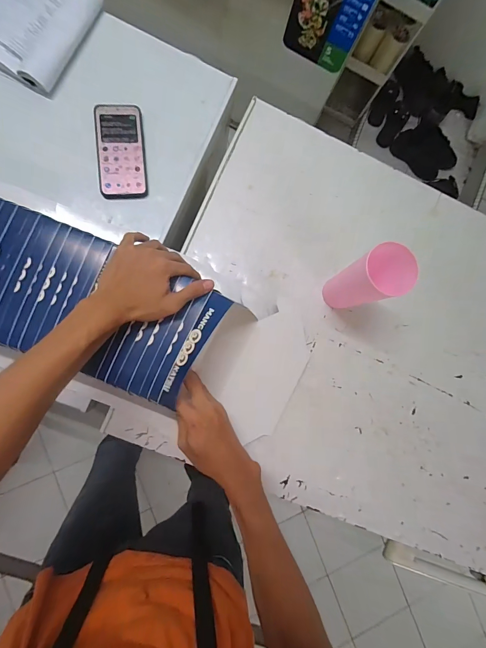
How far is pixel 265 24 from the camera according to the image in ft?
3.153

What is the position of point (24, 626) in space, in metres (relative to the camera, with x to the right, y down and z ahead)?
(-0.275, 0.380, 0.383)

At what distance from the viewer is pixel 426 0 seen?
1011 mm

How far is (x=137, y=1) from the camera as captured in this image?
104.4 centimetres

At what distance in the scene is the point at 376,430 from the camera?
57.0cm

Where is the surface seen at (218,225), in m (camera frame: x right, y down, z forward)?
(-0.044, -0.181, 0.563)

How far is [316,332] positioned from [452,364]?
28.0cm

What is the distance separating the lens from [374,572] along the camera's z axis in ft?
4.715

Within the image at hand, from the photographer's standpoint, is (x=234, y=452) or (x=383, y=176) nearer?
(x=234, y=452)

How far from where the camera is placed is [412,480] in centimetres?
57.5

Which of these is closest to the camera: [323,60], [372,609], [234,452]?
[234,452]

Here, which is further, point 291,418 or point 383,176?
point 383,176

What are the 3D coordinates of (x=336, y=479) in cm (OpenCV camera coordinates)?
(16.9, 28.1, 55.0)

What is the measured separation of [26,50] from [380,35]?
1.277 metres

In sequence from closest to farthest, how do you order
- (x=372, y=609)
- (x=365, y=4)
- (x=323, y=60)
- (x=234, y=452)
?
1. (x=234, y=452)
2. (x=365, y=4)
3. (x=323, y=60)
4. (x=372, y=609)

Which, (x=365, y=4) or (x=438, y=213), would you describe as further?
(x=365, y=4)

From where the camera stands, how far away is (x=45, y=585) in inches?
16.71

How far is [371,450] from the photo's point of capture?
56.7 cm

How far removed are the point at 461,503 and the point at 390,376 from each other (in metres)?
0.289

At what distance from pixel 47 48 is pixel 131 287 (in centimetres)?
49.0

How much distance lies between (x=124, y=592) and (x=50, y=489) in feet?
3.604

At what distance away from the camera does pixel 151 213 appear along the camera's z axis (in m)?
0.544

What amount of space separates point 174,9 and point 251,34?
0.281 meters
